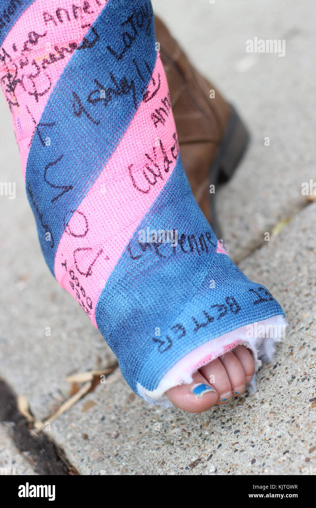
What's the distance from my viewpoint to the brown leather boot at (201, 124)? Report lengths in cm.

60.1 cm

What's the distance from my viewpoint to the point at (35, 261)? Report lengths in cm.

66.6 cm

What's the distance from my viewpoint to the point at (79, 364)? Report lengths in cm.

54.8 cm

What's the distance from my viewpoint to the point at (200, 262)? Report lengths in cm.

43.7 cm

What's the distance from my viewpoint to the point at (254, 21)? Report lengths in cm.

85.9 cm

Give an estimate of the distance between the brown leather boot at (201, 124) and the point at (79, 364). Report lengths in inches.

8.8 in

